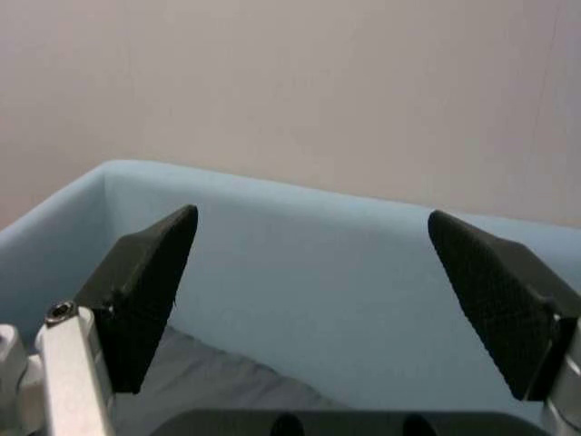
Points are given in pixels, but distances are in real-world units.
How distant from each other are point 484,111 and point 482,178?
0.105m

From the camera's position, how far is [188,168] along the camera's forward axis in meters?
0.876

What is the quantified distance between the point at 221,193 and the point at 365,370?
1.643 feet

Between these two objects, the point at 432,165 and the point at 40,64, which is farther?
the point at 40,64

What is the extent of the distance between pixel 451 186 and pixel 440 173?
32 millimetres

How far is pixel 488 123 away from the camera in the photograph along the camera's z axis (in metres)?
0.608

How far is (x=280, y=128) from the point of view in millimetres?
791

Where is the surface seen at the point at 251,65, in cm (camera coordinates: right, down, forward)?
(-10.2, -31.1, 79.1)

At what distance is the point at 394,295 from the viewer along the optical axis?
2.163 feet

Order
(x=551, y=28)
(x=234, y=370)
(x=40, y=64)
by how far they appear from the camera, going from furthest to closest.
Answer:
(x=40, y=64)
(x=234, y=370)
(x=551, y=28)

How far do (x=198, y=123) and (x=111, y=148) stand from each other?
404 millimetres

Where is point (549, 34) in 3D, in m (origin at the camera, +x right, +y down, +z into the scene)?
(0.497, -0.265, 0.556)

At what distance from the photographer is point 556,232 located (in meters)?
0.573

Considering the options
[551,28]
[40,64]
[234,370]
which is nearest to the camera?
[551,28]

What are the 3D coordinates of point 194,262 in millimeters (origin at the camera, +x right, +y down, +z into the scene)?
(-281, 97, 877)

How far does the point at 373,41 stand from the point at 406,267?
15.42 inches

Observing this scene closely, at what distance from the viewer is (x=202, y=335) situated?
92.8cm

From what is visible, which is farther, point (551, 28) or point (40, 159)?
point (40, 159)

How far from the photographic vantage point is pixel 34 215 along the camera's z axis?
797 mm

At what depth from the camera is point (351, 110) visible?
71.2 cm

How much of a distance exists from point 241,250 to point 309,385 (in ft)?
1.095

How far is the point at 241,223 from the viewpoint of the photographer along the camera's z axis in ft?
2.582

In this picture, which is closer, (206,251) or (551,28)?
(551,28)
